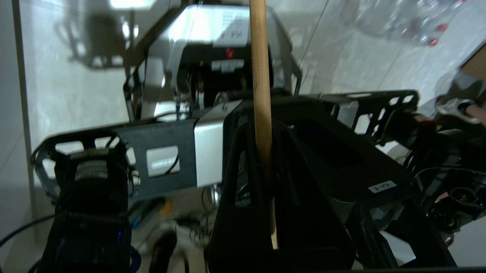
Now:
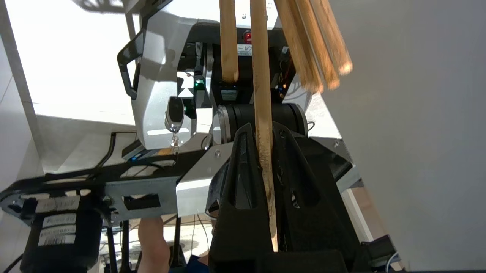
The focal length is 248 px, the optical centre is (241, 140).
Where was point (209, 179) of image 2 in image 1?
[220, 122]
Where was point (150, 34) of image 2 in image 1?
[151, 59]
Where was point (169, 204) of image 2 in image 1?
[187, 164]
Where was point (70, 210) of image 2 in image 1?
[101, 156]
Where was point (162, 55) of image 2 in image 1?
[162, 76]
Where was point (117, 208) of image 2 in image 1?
[139, 169]
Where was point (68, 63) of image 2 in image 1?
[73, 120]
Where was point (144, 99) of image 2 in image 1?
hidden
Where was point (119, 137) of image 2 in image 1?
hidden
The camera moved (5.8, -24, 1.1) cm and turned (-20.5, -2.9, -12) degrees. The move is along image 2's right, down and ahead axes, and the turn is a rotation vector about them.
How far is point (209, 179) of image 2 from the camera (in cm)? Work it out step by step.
In image 1: (220, 122)
Lens distortion: small
Corrected for the turn = (220, 122) rotated by (20.5, 2.9, 12) degrees = (246, 24)
Parallax in y = 24 - 179 = -155 px
Pixels from centre = 24 - 140 = -116 px
Depth = (focal length × move down - pixels from centre × move ahead) / parallax = (248 × (-24) - (-116) × 1.1) / (-155) = (-5952 - (-127.6)) / (-155) = -5824.4 / (-155) = 37.6 cm
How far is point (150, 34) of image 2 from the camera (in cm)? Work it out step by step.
In image 1: (151, 59)
Lens distortion: small
Corrected for the turn = (151, 59) rotated by (20.5, 2.9, 12) degrees = (179, -76)
Parallax in y = -76 - 34 = -110 px
Pixels from centre = -76 - 140 = -216 px
Depth = (focal length × move down - pixels from centre × move ahead) / parallax = (248 × (-24) - (-216) × 1.1) / (-110) = (-5952 - (-237.6)) / (-110) = -5714.4 / (-110) = 51.9 cm
